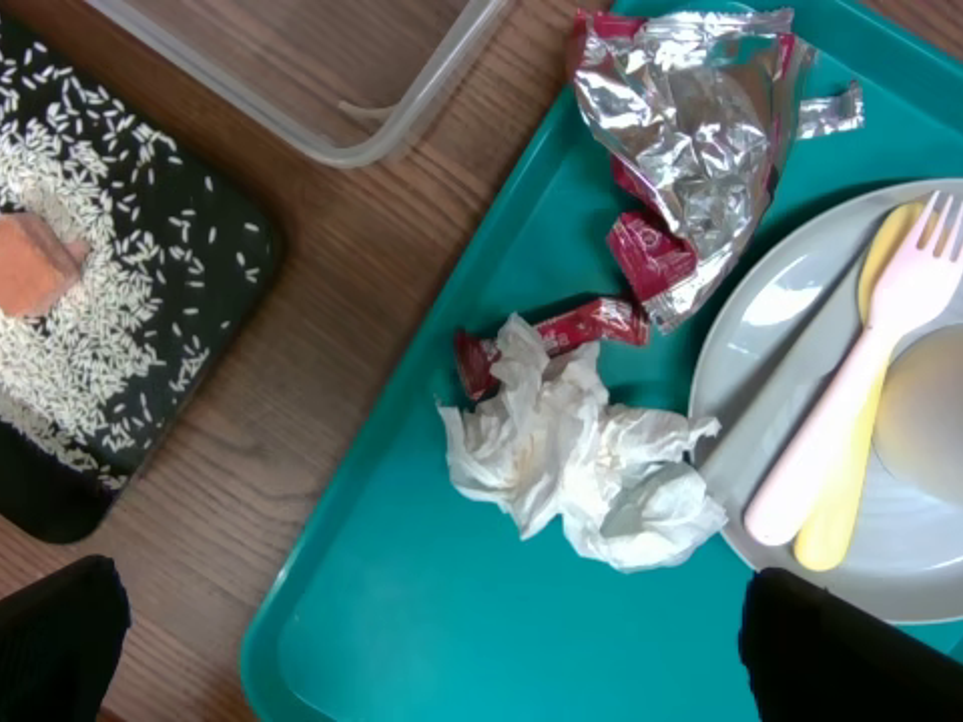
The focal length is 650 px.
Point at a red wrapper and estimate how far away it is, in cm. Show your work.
Position in the image: (655, 257)
Edges: (630, 213), (670, 285)
Size in pixels = √((670 − 630)² + (285 − 213)²) = 82 px
Real size ≈ 3.1 cm
Depth = focal length × real size ÷ size in pixels = 650 × 3.1 ÷ 82 = 24.6 cm
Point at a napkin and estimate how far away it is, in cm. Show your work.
Position in the image: (556, 454)
Edges: (492, 397), (708, 536)
Size in pixels = √((708 − 492)² + (536 − 397)²) = 257 px
Real size ≈ 9.9 cm
Depth = focal length × real size ÷ size in pixels = 650 × 9.9 ÷ 257 = 25.0 cm
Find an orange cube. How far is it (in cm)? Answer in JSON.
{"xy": [21, 267], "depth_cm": 28.3}
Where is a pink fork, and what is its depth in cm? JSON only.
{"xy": [921, 277], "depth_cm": 25.0}
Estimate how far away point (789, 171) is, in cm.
26.6
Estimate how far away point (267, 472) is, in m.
0.32
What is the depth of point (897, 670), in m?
0.07
